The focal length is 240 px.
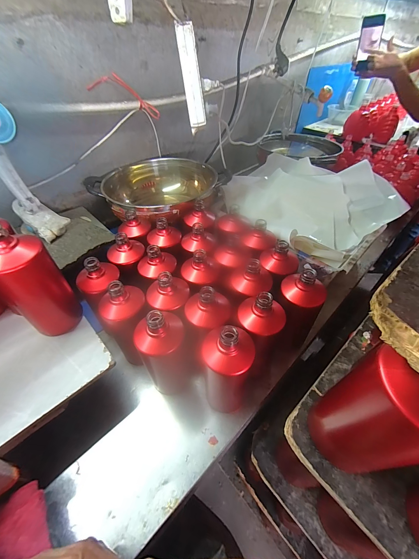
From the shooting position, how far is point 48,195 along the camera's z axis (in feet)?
2.22

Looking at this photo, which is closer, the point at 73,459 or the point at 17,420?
the point at 17,420

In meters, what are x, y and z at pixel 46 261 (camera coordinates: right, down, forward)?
(-0.247, -0.028, 0.360)

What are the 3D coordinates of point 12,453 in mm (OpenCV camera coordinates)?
(-295, 261, 357)

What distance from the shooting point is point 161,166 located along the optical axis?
0.77 m

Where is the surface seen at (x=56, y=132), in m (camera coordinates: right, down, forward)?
(-0.399, -0.383, 0.615)

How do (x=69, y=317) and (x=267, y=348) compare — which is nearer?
(x=69, y=317)

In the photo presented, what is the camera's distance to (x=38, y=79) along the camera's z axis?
1.749 ft

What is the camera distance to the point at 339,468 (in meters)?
0.27

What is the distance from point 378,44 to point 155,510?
157.5 centimetres

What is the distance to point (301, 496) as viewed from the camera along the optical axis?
0.42 metres

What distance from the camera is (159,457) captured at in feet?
1.33

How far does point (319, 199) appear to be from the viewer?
2.360 feet

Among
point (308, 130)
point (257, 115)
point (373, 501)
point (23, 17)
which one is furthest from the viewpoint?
point (308, 130)

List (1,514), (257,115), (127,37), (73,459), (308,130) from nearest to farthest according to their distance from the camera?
(1,514), (73,459), (127,37), (257,115), (308,130)

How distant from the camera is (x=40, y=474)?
0.37 m

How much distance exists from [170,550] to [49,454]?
0.27 meters

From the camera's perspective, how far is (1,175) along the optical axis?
53.0 cm

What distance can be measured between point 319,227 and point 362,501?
1.935 feet

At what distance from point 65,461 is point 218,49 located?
3.795 ft

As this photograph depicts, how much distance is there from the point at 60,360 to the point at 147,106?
2.294 ft

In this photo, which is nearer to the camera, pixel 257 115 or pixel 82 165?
pixel 82 165

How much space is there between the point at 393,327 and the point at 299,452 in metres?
0.22
